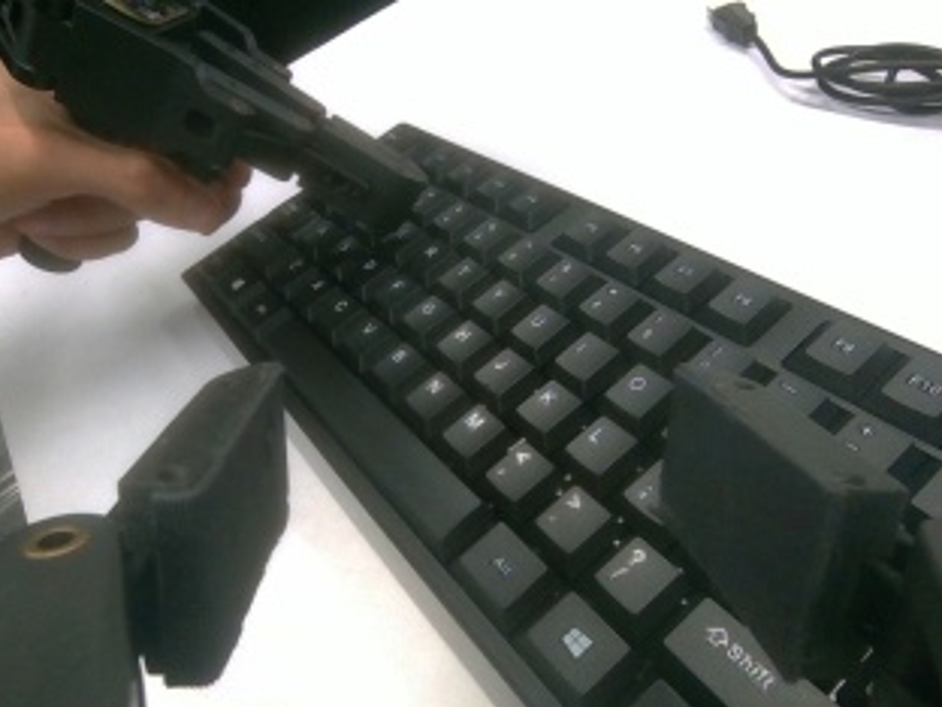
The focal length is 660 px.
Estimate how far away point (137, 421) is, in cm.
25.4
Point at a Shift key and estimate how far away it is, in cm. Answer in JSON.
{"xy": [726, 678], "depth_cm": 12.4}
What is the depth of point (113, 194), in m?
0.22
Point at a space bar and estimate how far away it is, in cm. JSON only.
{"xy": [418, 484], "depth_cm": 17.6}
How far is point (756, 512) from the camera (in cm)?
7.7
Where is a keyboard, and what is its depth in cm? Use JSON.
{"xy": [481, 333], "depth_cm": 20.3}
